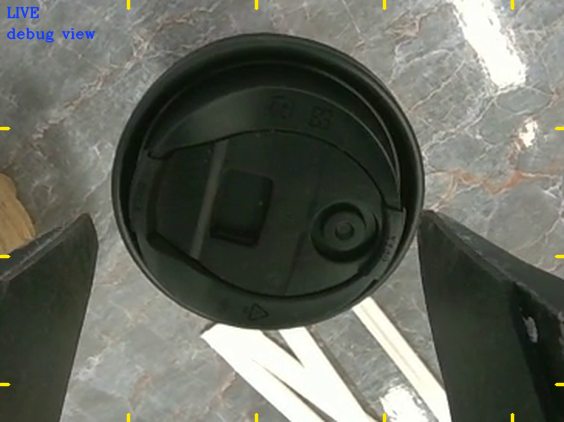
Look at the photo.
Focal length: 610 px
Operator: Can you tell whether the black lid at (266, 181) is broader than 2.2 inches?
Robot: Yes.
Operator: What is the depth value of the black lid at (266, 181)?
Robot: 6.3 inches.
